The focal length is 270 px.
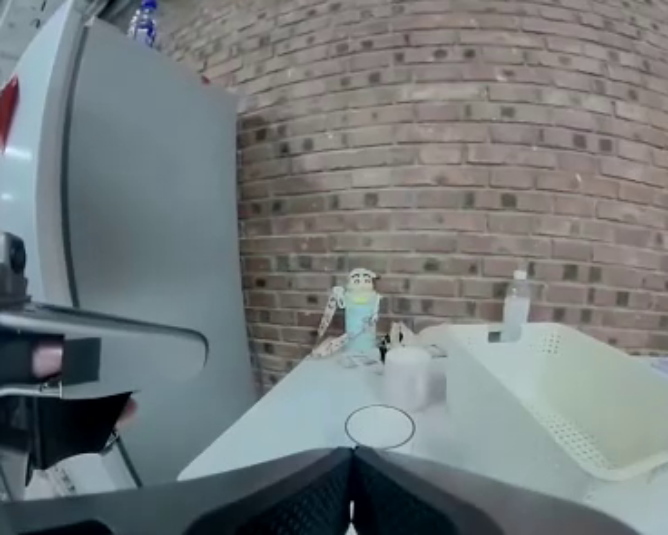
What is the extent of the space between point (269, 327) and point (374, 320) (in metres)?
0.431

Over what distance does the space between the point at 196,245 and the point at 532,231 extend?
860mm

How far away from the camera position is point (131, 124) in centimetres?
48.8

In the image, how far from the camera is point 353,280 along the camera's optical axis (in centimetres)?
64.1

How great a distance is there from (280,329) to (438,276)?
1.741 ft

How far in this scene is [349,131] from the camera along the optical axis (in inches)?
29.75

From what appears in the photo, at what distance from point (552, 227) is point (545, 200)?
7.3 cm

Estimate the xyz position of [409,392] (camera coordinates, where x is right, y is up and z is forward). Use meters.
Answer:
(0.121, -0.201, 0.400)

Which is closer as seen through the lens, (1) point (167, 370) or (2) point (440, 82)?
(1) point (167, 370)

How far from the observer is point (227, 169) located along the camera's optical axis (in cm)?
78.6

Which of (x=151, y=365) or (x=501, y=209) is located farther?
(x=501, y=209)

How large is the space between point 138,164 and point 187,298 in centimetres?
32.6

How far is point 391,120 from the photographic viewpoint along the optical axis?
2.337 ft

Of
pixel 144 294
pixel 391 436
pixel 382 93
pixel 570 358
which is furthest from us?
pixel 382 93

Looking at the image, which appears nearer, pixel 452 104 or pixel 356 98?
pixel 452 104

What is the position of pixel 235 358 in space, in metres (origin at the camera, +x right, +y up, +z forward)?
(-0.311, -0.273, 0.799)

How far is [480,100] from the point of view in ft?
2.050

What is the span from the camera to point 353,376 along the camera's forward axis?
1.820 ft

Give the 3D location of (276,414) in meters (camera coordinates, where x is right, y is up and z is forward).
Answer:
(-0.103, -0.249, 0.425)

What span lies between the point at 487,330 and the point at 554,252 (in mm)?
372

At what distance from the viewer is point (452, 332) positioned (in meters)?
0.425

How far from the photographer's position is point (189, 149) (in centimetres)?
64.7

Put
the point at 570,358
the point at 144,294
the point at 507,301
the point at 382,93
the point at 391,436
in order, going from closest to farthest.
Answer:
1. the point at 391,436
2. the point at 570,358
3. the point at 144,294
4. the point at 507,301
5. the point at 382,93
